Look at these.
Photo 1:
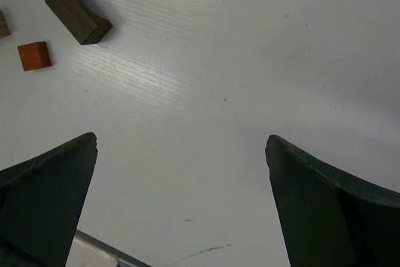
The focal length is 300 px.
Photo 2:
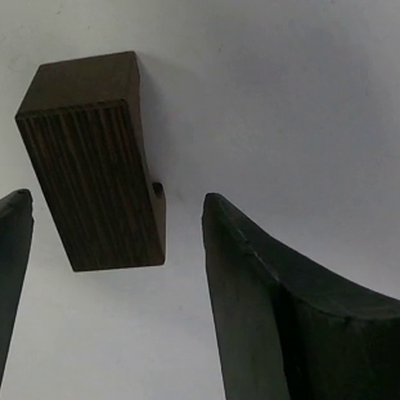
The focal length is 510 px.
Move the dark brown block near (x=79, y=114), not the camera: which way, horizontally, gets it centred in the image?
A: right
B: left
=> A
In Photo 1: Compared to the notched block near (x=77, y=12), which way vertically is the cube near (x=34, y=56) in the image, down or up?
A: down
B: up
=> A
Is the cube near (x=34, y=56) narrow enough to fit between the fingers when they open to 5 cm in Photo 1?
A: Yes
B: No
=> A
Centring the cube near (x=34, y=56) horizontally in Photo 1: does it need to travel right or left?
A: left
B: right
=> B
